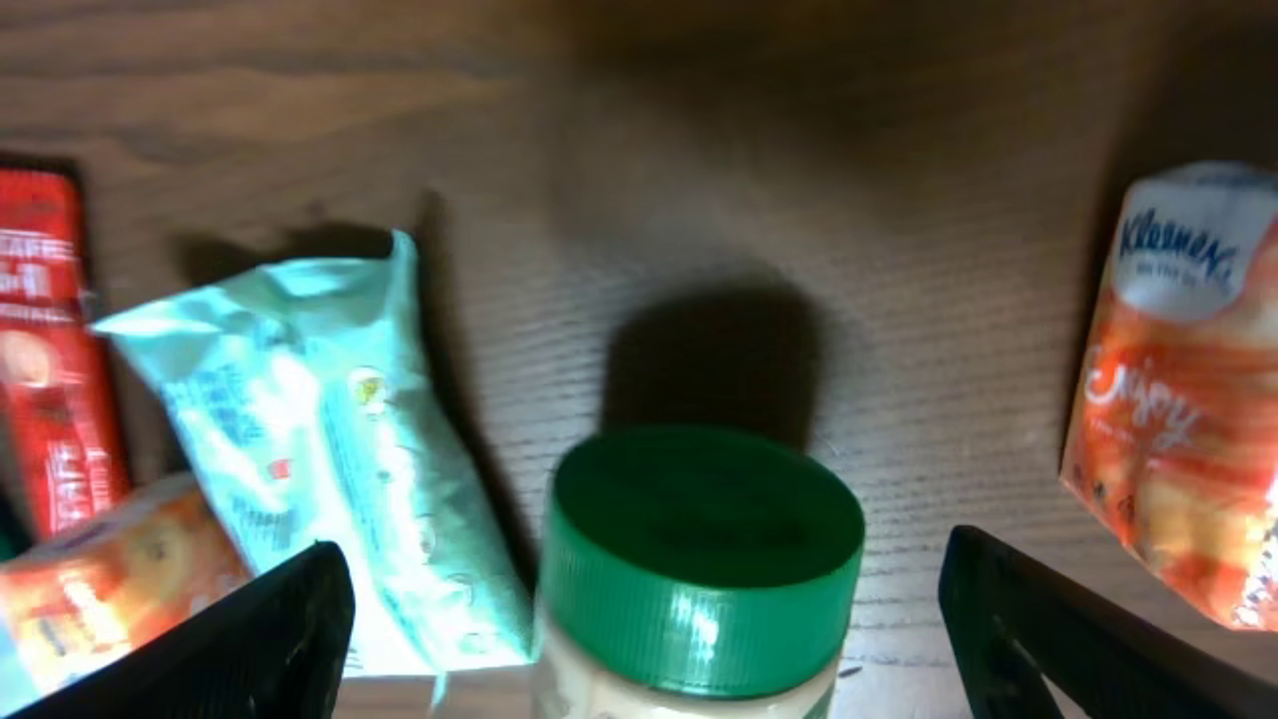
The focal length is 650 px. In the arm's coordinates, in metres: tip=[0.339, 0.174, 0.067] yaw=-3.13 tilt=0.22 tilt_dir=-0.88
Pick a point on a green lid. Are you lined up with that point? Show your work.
Green lid: pixel (707, 528)
Where the gripper would land: (657, 485)
Offset right in the picture ≈ 0.011 m
Offset up in the picture ≈ -0.004 m
Picture right, in the arm's axes = (cos(yaw), sin(yaw)) = (cos(-3.13), sin(-3.13)) = (-1.000, -0.012)
Picture up, in the arm's axes = (-sin(yaw), cos(yaw)) = (0.012, -1.000)
Move = offset right × picture right + offset up × picture up = 0.011 × (-1.000, -0.012) + (-0.004) × (0.012, -1.000) = (-0.011, 0.004) m
Target = tip + move = (0.339, 0.174) + (-0.011, 0.004) = (0.328, 0.178) m
Distance to move = √((-0.011)² + 0.004²) = 0.012 m
Lined up (within 0.02 m)? 0.012 < 0.02, so yes
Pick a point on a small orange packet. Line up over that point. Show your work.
Small orange packet: pixel (1169, 466)
Where the gripper would land: (657, 485)
Offset right in the picture ≈ 0.095 m
Offset up in the picture ≈ 0.008 m
Picture right, in the arm's axes = (cos(yaw), sin(yaw)) = (cos(-3.13), sin(-3.13)) = (-1.000, -0.012)
Picture up, in the arm's axes = (-sin(yaw), cos(yaw)) = (0.012, -1.000)
Move = offset right × picture right + offset up × picture up = 0.095 × (-1.000, -0.012) + 0.008 × (0.012, -1.000) = (-0.095, -0.009) m
Target = tip + move = (0.339, 0.174) + (-0.095, -0.009) = (0.244, 0.165) m
Distance to move = √((-0.095)² + (-0.009)²) = 0.095 m
Already lined up (within 0.02 m)? 0.095 ≥ 0.02, so no
